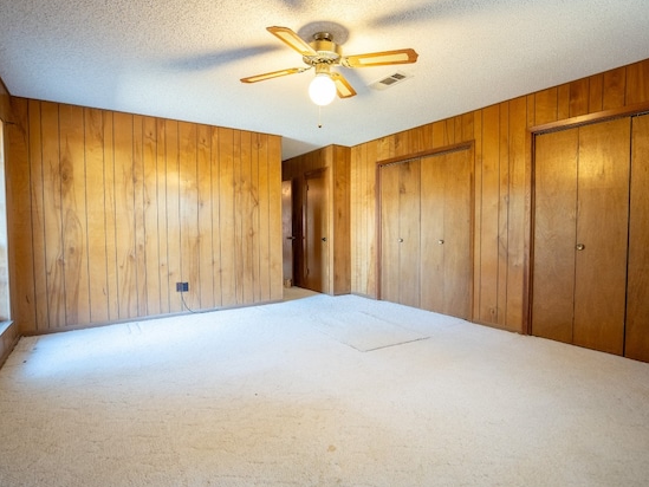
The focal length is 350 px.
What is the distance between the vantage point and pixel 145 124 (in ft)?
13.3

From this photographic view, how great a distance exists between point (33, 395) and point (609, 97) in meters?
4.81

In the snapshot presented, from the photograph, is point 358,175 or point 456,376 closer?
point 456,376

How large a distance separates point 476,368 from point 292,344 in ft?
5.09

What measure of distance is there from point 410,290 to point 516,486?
3.42 m

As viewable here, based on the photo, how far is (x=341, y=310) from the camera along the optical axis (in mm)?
4638

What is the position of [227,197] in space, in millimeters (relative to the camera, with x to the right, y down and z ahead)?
(-1272, -595, 4595)

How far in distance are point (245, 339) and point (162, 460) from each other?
69.9 inches

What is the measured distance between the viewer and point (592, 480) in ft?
4.92

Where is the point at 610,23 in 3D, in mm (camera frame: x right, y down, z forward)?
(1803, -1389, 2244)

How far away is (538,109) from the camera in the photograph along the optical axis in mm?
3403

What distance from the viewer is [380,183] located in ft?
17.3

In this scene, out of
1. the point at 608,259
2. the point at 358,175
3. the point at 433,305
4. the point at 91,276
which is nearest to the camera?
the point at 608,259

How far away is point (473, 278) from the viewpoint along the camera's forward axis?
158 inches

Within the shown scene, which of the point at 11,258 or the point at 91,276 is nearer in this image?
the point at 11,258

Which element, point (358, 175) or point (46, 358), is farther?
point (358, 175)

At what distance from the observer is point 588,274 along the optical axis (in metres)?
3.16

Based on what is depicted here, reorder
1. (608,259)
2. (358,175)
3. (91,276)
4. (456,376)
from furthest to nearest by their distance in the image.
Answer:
(358,175)
(91,276)
(608,259)
(456,376)

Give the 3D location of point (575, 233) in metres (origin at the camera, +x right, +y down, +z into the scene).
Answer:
(2.27, -0.09, 3.22)

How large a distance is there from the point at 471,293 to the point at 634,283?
1.46m

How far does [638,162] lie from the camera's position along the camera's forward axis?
2.85 metres

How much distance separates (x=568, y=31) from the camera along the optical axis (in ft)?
7.66

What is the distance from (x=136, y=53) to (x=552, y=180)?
3.72 meters
